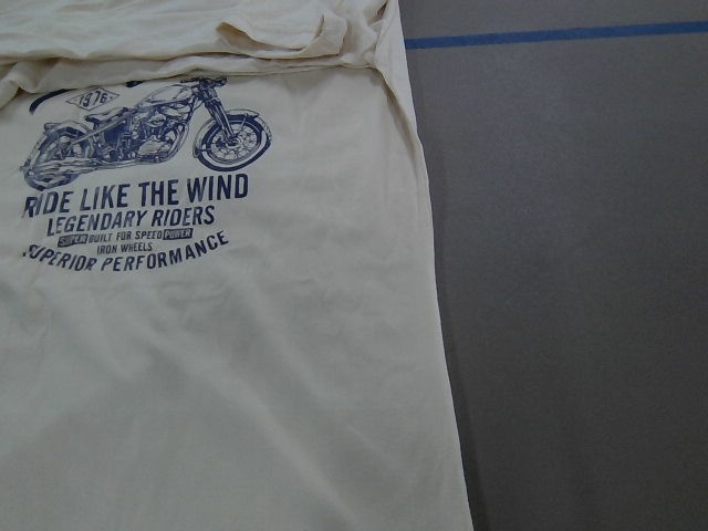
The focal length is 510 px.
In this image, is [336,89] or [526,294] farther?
[336,89]

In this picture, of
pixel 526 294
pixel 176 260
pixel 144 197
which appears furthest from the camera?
pixel 144 197

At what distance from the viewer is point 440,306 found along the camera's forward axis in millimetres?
284

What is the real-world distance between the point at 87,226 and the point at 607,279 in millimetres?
315

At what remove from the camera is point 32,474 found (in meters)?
0.26

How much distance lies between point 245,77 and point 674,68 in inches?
11.47

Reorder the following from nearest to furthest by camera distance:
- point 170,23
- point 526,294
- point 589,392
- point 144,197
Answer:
point 589,392 < point 526,294 < point 144,197 < point 170,23

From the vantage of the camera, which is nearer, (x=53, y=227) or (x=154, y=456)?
(x=154, y=456)

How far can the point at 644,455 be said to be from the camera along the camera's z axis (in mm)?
243

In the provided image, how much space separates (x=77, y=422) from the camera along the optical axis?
0.27 meters

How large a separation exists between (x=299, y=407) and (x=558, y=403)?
131mm

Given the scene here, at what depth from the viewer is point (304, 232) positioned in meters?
0.31

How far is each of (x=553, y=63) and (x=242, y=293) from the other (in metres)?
0.26

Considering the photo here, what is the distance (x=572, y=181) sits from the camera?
12.15 inches

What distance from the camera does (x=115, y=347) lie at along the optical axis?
28.9cm

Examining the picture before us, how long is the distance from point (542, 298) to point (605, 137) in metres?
0.12

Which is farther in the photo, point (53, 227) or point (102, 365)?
point (53, 227)

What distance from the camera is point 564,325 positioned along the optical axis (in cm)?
27.3

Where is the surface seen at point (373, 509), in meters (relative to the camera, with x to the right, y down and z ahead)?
(0.008, 0.116, 0.242)

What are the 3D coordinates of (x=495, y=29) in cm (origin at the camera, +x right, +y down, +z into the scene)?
(10.0, -16.8, 36.7)

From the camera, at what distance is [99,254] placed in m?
0.32

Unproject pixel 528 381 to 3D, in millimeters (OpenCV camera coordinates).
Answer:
(89, 60, 263)

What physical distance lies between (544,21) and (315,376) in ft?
0.97
